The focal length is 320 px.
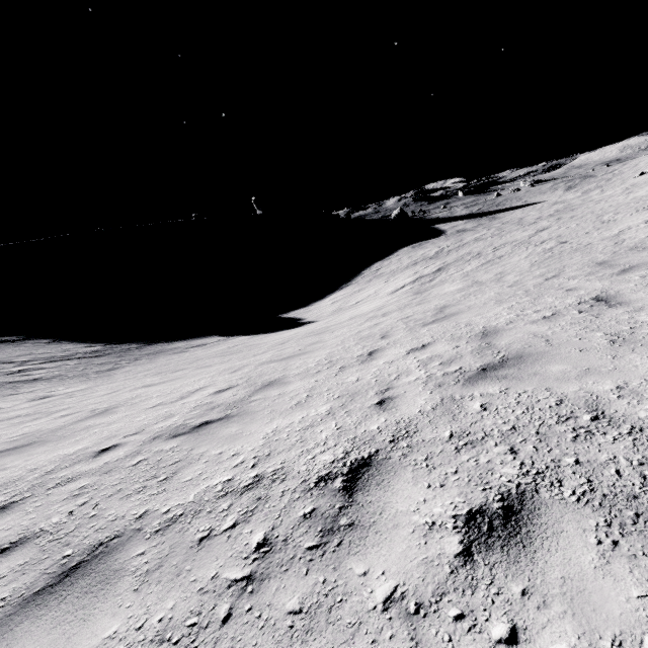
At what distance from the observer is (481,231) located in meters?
36.9

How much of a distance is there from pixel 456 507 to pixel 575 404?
164cm

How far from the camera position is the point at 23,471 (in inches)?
185

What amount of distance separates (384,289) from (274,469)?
2163cm

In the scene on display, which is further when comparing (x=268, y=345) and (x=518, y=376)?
(x=268, y=345)

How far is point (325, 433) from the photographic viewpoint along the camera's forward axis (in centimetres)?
353

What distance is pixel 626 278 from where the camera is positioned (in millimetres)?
6523

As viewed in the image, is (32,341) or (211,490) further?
(32,341)

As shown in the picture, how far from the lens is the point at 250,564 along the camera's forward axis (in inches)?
80.9

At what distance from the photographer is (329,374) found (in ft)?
19.7

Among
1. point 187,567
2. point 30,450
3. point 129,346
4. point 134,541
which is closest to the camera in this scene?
point 187,567

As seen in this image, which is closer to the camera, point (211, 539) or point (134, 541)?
point (211, 539)

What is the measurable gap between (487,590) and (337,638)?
0.75 m

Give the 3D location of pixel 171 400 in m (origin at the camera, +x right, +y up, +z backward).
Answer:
(-3.33, -1.67, -7.08)

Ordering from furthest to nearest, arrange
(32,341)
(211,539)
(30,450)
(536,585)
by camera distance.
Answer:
(32,341) > (30,450) > (211,539) > (536,585)

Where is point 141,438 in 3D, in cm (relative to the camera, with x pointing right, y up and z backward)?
(-278, -175, -493)

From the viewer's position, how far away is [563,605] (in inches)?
56.1

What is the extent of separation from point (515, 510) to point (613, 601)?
0.57m

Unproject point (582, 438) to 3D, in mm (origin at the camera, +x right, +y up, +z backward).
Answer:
(1927, -856, -2414)

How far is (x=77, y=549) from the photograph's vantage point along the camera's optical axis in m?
2.65

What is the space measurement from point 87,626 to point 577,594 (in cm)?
264

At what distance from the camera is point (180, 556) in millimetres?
2270

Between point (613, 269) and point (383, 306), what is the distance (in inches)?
355
